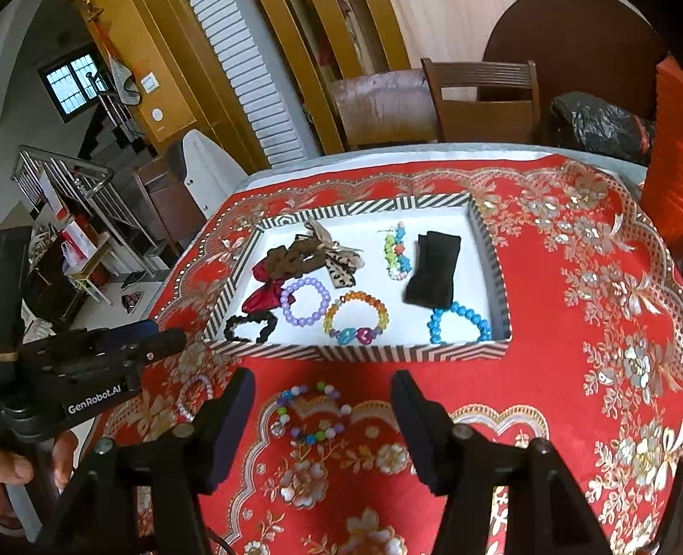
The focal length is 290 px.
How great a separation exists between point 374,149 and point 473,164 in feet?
0.77

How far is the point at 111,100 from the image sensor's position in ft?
7.20

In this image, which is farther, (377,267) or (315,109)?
(315,109)

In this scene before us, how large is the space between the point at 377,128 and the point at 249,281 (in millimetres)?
823

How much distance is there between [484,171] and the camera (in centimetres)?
45.3

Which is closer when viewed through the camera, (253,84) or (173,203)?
(253,84)

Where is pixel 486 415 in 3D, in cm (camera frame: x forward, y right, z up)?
(20.5, 12.8, -11.5)

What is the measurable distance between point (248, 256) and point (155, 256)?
83.38 inches

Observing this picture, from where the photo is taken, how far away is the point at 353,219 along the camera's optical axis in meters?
0.42

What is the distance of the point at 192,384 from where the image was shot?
1.008 ft

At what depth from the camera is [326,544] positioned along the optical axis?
0.16m

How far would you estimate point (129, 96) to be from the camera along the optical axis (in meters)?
0.83

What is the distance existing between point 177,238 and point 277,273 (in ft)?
3.40

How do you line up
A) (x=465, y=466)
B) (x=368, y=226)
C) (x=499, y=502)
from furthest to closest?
(x=368, y=226) > (x=499, y=502) > (x=465, y=466)

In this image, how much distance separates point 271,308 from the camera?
1.160 ft

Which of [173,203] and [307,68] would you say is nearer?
[307,68]

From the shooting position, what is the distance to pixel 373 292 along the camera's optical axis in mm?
330

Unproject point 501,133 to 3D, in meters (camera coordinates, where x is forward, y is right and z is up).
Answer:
(0.756, 0.532, 0.483)

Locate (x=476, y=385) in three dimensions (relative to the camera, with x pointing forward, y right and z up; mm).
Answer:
(226, 124, -95)

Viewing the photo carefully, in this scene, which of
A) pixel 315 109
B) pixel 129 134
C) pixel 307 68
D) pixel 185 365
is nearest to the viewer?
pixel 185 365

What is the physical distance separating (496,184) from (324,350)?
39.2 cm

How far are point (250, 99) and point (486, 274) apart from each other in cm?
114.6

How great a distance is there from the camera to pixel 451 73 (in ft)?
2.23
